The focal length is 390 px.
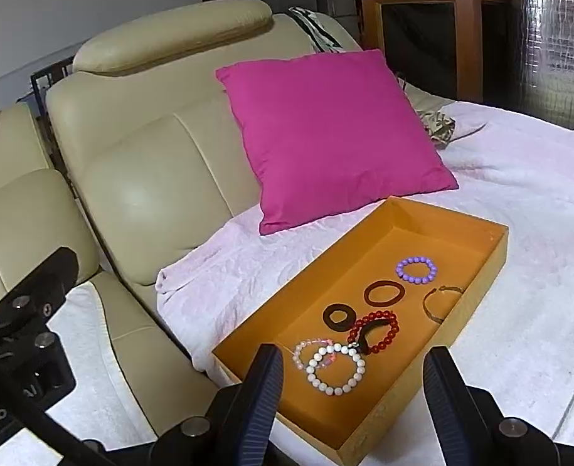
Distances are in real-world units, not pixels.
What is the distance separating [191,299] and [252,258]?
125mm

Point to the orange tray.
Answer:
[475, 263]

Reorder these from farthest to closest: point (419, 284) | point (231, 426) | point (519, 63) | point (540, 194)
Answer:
point (519, 63) > point (540, 194) > point (419, 284) > point (231, 426)

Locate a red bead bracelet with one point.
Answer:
(376, 331)

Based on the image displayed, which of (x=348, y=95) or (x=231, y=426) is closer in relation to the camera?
(x=231, y=426)

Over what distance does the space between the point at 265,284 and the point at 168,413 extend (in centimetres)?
24.1

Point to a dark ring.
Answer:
(341, 317)

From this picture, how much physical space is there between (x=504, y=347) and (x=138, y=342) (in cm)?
51.2

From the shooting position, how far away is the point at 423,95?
1029 mm

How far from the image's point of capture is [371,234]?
57.4cm

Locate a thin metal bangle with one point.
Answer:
(441, 302)

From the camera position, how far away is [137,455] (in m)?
0.073

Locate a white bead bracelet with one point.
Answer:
[335,368]

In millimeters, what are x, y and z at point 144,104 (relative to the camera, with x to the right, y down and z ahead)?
(-319, -280, 774)

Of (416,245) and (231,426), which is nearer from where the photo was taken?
(231,426)

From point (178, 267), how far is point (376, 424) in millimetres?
474

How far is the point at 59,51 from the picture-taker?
10.464 feet

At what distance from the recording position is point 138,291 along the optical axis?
741 mm

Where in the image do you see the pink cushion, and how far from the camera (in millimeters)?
(330,137), 686 millimeters

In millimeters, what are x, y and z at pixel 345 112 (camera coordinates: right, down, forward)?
(108, -231, 708)

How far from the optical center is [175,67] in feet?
2.662

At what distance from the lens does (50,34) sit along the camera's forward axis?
3052 millimetres

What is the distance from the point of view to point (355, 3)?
14.519ft
